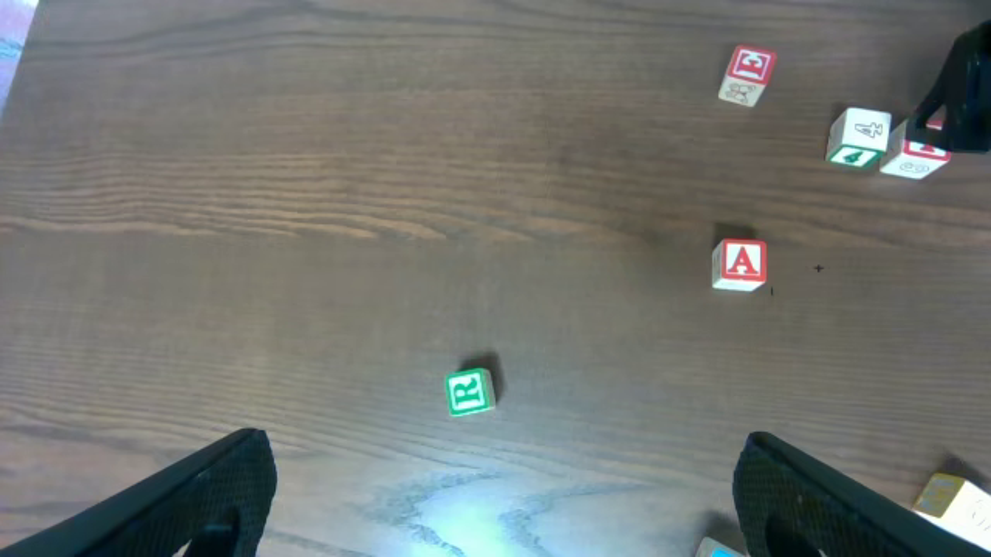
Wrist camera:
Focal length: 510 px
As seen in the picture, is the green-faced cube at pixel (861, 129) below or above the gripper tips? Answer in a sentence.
The green-faced cube at pixel (861, 129) appears above the gripper tips in the picture.
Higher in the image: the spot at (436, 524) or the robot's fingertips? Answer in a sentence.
The robot's fingertips are higher in the image.
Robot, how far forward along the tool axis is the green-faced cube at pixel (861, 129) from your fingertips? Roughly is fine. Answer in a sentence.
The axial distance from the jaws to the green-faced cube at pixel (861, 129) is 0.30 m.
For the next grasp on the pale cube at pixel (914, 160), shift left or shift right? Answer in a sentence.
To bring the tool in line with the pale cube at pixel (914, 160), nudge it right.
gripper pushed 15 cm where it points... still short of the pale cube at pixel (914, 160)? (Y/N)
Y
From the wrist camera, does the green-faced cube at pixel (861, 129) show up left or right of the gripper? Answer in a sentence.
To line up with the green-faced cube at pixel (861, 129), the gripper must shift right.
